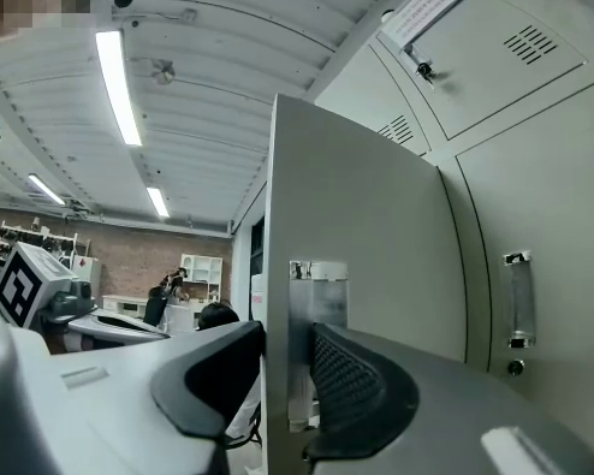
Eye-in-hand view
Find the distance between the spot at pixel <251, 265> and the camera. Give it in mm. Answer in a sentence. The spot at pixel <251, 265> lies at roughly 3932 millimeters from the camera.
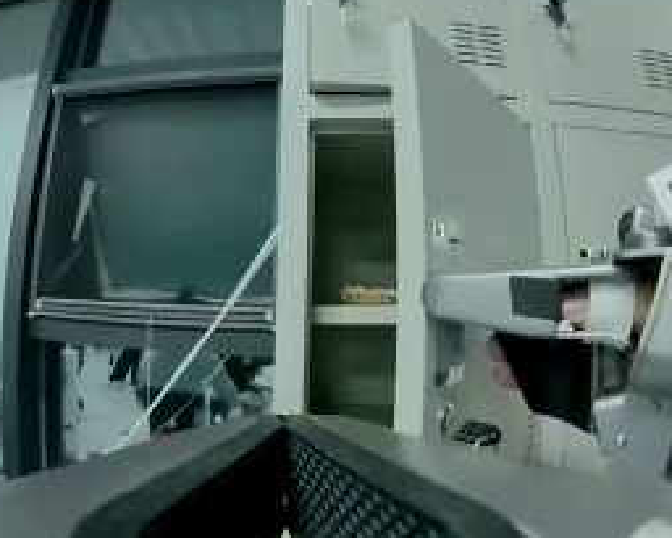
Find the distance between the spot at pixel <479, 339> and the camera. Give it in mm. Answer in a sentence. The spot at pixel <479, 339> lies at roughly 280 millimeters from the camera.
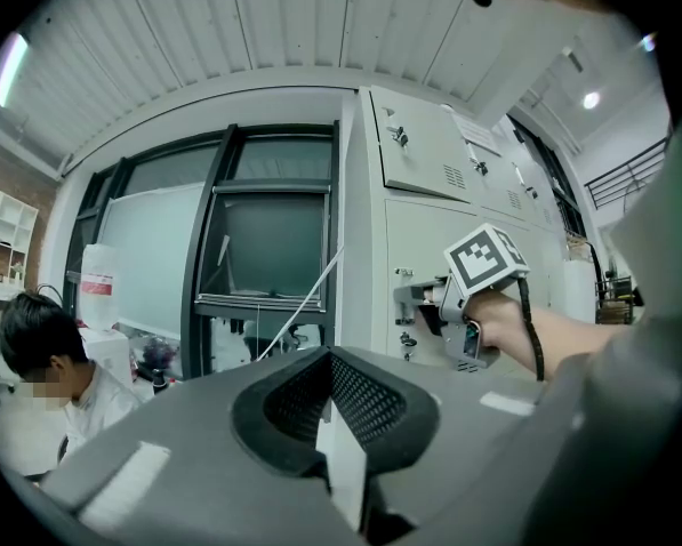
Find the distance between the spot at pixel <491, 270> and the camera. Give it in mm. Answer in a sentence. The spot at pixel <491, 270> lies at roughly 161 millimeters from the camera.
